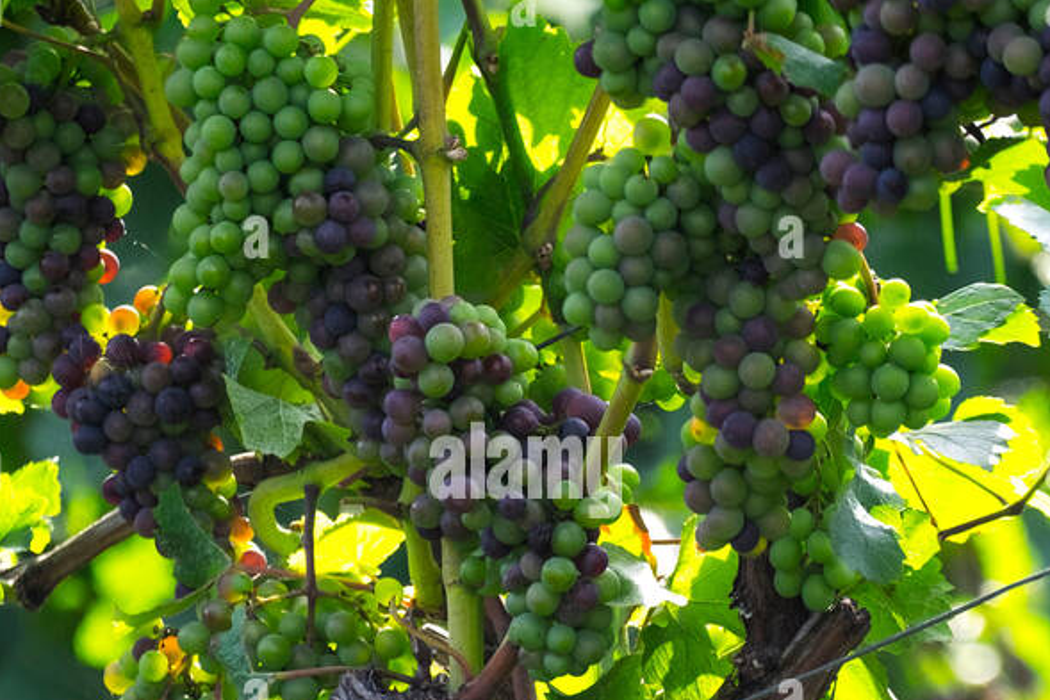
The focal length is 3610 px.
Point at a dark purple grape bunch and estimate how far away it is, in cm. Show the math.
Pixel: (45, 203)
Edges: (34, 387), (50, 40)
Size in pixels = √((50 − 34)² + (387 − 40)²) = 347 px
Physical size ≈ 12.2 cm
Distance = focal length × physical size / size in pixels = 3610 × 12.2 / 347 = 126.9 cm
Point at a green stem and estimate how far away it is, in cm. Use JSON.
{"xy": [428, 86], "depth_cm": 121.1}
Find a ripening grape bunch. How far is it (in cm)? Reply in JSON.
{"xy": [287, 191], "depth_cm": 117.5}
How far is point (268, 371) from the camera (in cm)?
124.2
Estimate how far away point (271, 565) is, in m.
1.255
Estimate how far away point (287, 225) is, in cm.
116.5
